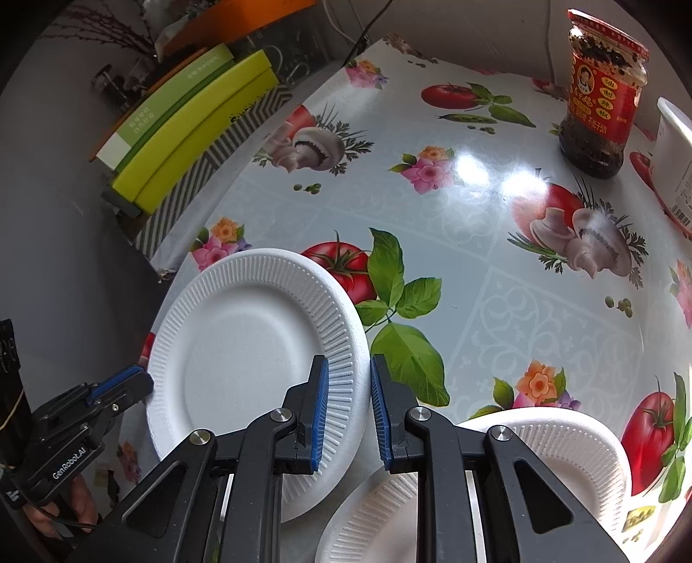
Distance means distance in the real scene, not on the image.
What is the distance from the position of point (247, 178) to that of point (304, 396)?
0.636 ft

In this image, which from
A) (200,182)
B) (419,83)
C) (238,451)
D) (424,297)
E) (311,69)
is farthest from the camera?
(311,69)

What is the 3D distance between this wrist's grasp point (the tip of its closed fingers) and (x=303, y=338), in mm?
31

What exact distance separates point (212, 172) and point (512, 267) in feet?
1.172

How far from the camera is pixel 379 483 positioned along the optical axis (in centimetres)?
9.5

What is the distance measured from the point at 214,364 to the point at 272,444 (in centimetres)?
11.5

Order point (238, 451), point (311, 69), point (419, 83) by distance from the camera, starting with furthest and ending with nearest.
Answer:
point (311, 69), point (419, 83), point (238, 451)

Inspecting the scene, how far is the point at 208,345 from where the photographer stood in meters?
0.165

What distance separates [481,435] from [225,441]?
0.264 ft

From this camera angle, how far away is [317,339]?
14.0 centimetres

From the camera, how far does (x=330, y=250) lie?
0.581 ft

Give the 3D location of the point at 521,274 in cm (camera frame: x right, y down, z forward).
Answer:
(10.1, -1.2, 12.9)

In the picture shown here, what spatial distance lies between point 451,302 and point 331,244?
88 mm

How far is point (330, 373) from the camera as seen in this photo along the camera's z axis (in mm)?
126

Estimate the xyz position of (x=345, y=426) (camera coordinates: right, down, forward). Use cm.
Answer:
(0.0, 6.0, 11.1)

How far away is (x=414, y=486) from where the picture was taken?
0.094m

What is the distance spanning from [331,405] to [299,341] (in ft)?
0.140

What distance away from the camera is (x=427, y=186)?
0.566 ft

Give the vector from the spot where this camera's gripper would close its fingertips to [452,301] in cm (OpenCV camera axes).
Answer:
(5.7, -3.3, 0.8)

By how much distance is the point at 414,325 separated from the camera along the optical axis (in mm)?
140

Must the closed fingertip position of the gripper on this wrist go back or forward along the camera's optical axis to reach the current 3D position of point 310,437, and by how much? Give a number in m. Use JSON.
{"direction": "back", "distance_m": 0.058}

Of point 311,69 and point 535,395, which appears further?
point 311,69

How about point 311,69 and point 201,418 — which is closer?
point 201,418

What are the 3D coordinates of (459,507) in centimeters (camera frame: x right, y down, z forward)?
(2.5, 4.7, 4.1)

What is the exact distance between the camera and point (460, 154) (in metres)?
0.176

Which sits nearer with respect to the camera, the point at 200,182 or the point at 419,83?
the point at 419,83

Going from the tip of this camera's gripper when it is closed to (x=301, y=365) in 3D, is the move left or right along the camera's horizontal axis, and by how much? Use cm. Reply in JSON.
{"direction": "left", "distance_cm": 2.5}
